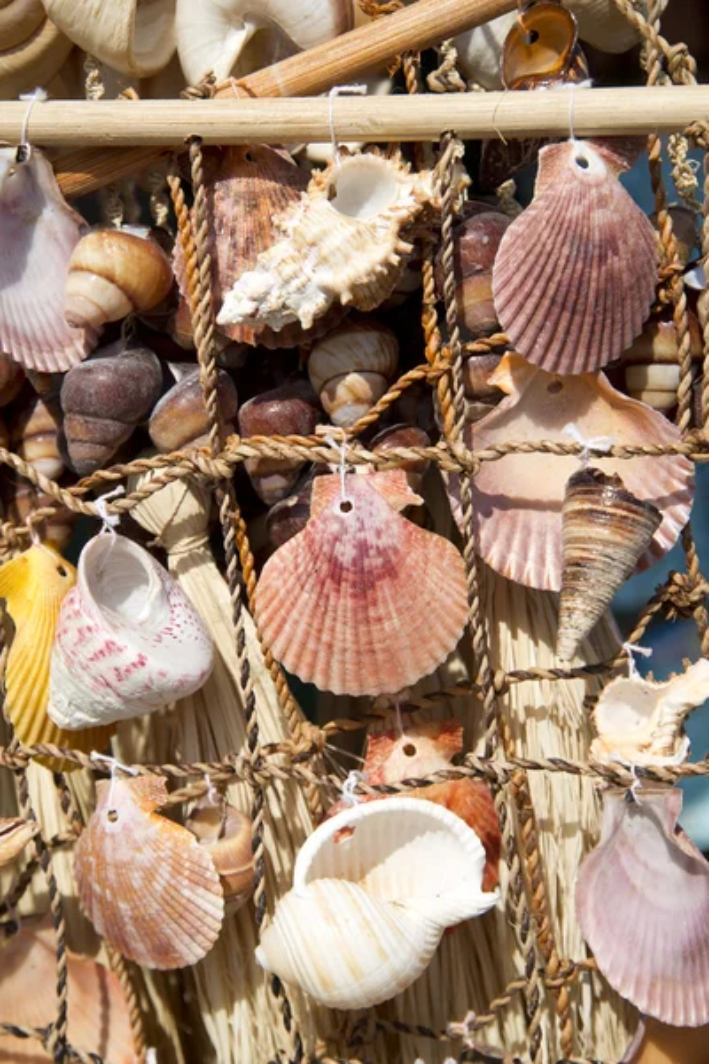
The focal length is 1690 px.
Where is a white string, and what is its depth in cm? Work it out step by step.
Pixel: (332, 110)
Edge pixels: (335, 165), (348, 86)
Span in pixels = √((348 − 335)² + (165 − 86)²) = 80 px
Real span ≈ 2.1 cm
Depth = focal length × real span / span in pixels = 1690 × 2.1 / 80 = 44.4 cm
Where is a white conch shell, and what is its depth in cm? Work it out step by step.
Pixel: (374, 901)
Edge pixels: (286, 981), (461, 820)
Span in pixels = √((461 − 286)² + (981 − 820)²) = 238 px
Real span ≈ 6.1 cm
Depth = focal length × real span / span in pixels = 1690 × 6.1 / 238 = 43.3 cm
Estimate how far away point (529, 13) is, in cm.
46.0
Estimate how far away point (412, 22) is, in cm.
45.5
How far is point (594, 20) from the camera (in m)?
0.49
